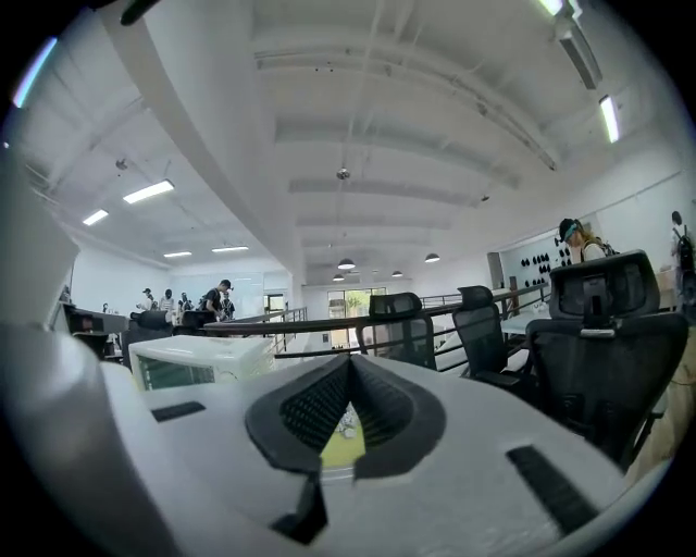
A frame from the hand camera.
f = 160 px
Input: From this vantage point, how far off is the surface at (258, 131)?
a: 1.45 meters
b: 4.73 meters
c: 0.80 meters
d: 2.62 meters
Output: a
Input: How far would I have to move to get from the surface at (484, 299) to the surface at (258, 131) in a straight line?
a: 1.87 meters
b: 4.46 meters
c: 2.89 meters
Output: c
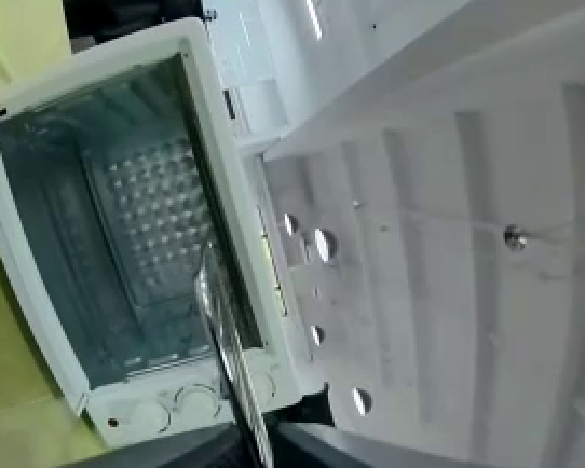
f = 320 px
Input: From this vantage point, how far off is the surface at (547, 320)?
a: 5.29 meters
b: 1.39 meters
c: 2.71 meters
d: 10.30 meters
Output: c
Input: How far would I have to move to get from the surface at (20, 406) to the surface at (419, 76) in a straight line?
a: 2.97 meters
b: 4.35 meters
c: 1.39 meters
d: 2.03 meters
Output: d
